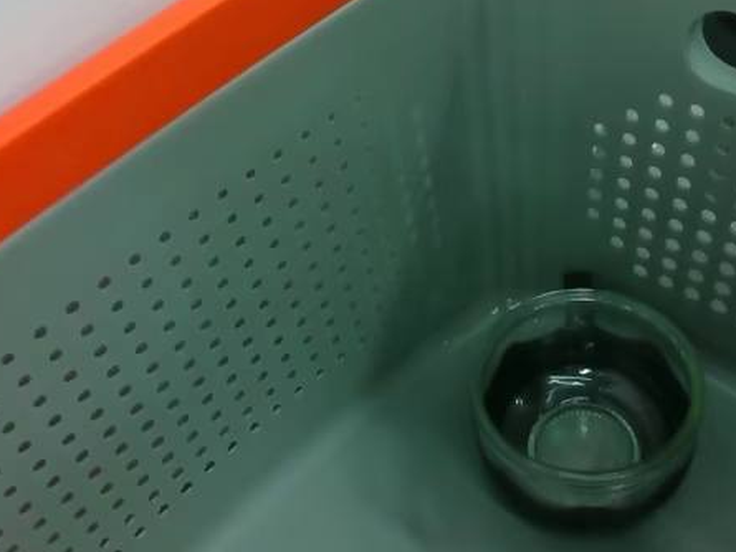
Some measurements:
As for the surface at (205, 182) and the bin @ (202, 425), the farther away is the bin @ (202, 425).
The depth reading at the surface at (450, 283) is 384 millimetres.
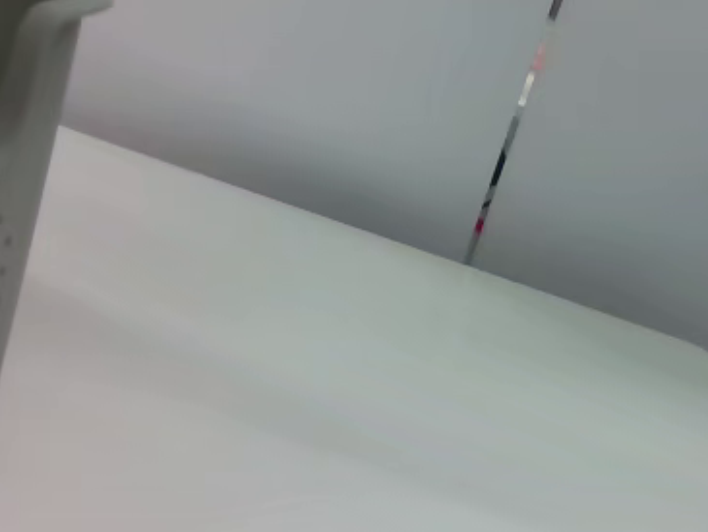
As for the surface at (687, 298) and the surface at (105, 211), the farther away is the surface at (687, 298).
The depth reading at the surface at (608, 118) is 836 millimetres.
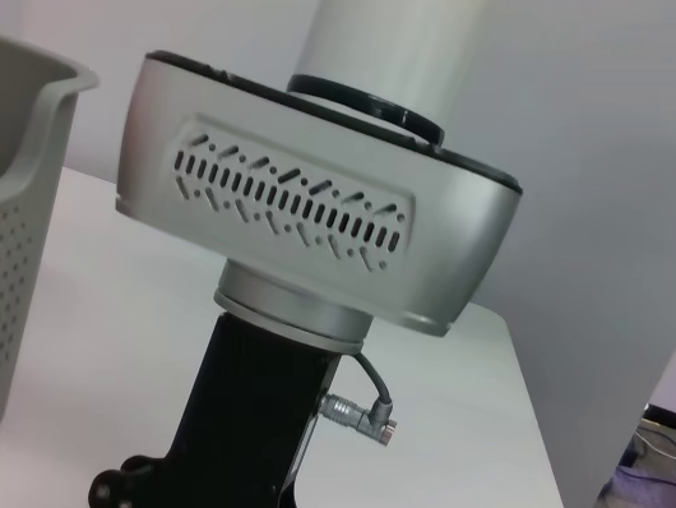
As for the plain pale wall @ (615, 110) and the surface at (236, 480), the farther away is the plain pale wall @ (615, 110).
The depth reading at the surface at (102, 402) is 456 millimetres.
